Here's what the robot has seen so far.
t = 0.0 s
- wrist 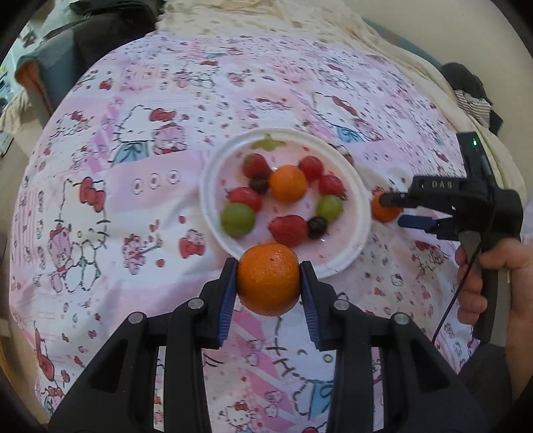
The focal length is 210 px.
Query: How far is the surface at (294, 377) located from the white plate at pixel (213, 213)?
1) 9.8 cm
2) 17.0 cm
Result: 2) 17.0 cm
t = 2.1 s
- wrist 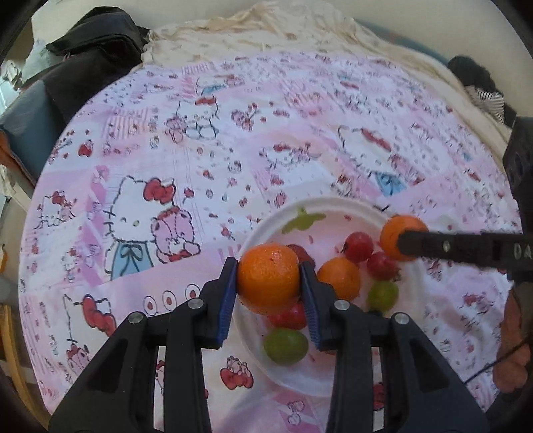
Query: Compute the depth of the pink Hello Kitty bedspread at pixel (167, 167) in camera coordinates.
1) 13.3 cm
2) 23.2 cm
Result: 2) 23.2 cm
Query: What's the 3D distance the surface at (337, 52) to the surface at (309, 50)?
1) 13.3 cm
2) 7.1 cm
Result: 1) 13.3 cm
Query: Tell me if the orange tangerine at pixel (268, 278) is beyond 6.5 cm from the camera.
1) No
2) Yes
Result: 2) Yes
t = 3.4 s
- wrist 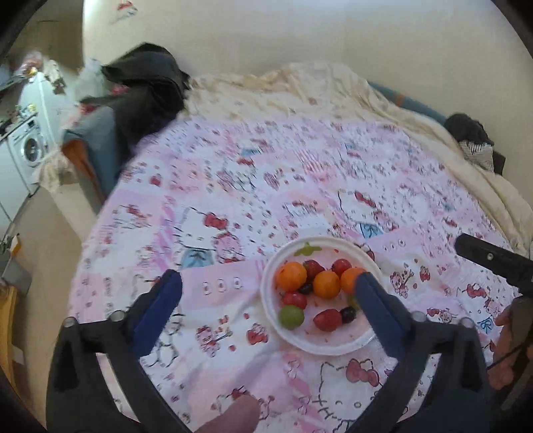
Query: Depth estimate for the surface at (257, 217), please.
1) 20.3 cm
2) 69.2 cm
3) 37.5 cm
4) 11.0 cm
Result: 3) 37.5 cm
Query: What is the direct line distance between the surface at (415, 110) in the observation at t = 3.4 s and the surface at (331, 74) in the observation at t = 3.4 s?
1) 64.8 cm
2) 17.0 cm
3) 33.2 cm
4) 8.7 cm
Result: 1) 64.8 cm
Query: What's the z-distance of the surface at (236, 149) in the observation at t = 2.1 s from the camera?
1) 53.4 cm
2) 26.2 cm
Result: 2) 26.2 cm
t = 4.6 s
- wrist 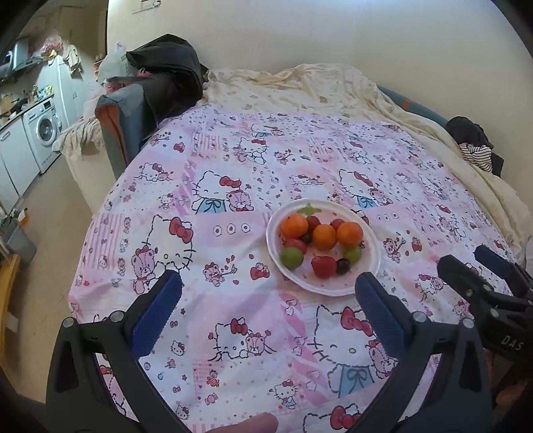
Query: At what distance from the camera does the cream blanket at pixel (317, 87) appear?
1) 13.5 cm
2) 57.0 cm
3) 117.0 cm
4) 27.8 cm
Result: 3) 117.0 cm
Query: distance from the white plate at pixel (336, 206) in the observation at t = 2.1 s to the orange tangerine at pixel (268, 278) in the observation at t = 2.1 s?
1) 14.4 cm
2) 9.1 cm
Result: 1) 14.4 cm
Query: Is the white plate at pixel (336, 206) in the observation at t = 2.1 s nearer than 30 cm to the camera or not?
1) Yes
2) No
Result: 1) Yes
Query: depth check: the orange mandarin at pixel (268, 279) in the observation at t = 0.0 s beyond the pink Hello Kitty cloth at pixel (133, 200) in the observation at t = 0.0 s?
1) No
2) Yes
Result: 1) No
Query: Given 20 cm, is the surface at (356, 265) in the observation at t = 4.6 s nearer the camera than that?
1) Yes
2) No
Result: 2) No
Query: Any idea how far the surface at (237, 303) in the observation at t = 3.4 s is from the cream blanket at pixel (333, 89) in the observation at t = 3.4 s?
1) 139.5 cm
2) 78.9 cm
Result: 1) 139.5 cm
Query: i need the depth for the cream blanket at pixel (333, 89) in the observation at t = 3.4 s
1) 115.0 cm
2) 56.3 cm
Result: 1) 115.0 cm
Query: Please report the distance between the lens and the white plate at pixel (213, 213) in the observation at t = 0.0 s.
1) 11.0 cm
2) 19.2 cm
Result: 2) 19.2 cm
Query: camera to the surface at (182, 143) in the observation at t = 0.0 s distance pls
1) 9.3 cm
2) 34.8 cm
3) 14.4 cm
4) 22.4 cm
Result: 4) 22.4 cm
